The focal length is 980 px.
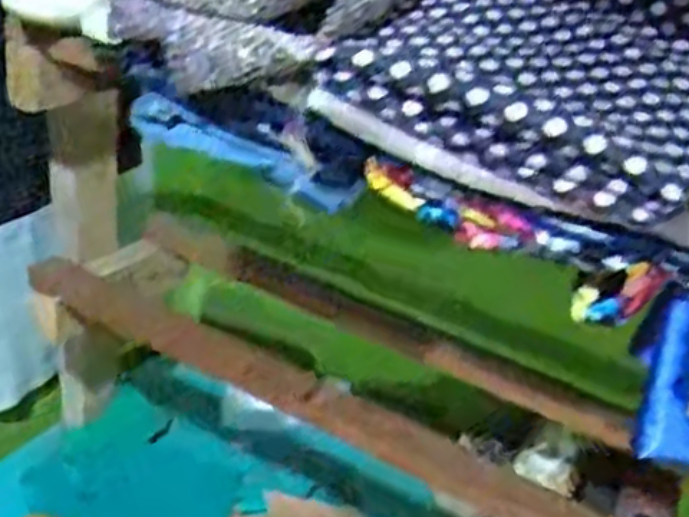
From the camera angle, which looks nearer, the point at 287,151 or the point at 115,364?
the point at 287,151

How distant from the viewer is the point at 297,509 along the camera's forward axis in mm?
1021

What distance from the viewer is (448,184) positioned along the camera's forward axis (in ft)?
2.012

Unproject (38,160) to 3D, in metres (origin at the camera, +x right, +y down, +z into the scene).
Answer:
(-0.307, -0.099, 0.976)

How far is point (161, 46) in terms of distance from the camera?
64.2cm

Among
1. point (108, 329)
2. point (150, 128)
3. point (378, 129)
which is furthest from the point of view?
point (108, 329)

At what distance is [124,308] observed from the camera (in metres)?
0.976

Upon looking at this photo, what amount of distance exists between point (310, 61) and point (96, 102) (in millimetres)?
410

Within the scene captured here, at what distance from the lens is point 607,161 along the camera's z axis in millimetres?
539

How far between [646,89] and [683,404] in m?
0.192

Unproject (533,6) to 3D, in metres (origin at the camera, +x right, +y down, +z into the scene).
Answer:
(0.130, -0.173, 0.665)

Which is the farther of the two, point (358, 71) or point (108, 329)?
point (108, 329)

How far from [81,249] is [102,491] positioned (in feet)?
0.927

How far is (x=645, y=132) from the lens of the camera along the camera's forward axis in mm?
555

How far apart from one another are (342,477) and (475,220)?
0.521 m

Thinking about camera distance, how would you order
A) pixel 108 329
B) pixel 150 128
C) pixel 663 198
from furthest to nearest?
pixel 108 329
pixel 150 128
pixel 663 198

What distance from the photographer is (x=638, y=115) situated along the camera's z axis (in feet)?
1.857

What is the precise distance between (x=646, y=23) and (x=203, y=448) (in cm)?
69.3

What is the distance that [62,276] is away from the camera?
948 millimetres

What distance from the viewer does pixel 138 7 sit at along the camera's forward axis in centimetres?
63.8

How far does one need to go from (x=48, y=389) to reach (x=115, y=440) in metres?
0.116

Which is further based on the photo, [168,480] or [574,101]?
[168,480]

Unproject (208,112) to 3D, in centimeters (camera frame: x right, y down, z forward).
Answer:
(-9.4, -10.1, 67.0)
